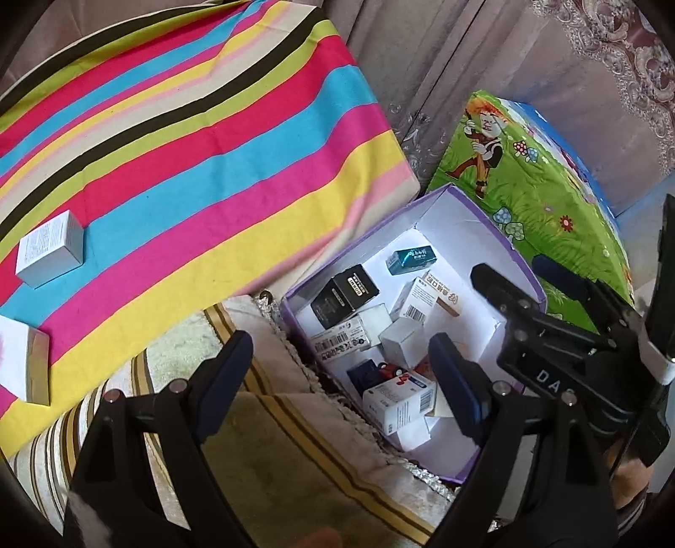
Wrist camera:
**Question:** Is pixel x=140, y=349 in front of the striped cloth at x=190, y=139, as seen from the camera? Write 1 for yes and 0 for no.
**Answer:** 1

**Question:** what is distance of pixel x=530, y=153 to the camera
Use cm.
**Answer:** 41.7 centimeters.

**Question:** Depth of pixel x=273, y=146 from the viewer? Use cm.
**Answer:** 26.6 centimeters.

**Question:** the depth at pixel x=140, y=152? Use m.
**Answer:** 0.222 meters.

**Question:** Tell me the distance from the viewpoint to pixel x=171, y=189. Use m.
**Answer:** 0.215 meters.

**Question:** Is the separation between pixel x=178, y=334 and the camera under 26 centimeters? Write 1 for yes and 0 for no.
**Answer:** 1

